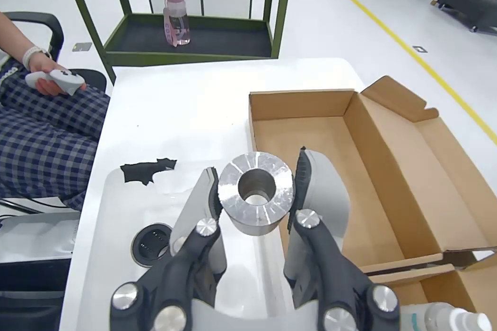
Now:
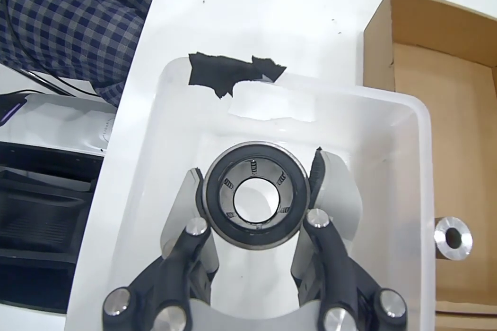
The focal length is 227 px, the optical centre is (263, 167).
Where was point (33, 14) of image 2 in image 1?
[11, 156]
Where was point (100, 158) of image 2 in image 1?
[70, 259]
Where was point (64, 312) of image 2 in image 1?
out of view
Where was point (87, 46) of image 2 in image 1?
[55, 170]
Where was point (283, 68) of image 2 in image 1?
[175, 161]
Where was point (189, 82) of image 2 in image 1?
[125, 181]
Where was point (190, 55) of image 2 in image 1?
[121, 166]
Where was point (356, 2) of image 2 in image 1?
[242, 101]
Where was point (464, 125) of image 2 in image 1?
[329, 158]
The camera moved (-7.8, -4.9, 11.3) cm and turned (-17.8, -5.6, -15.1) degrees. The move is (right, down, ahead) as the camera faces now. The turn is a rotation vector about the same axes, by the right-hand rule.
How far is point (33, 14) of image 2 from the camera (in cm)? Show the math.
Match in image 1: (11, 156)
Lens distortion: too large to triangulate
Depth by eye ≈ 29.4 cm
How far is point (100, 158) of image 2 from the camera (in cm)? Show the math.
Match in image 1: (70, 259)
Lens distortion: too large to triangulate
Depth by eye ≈ 46.2 cm
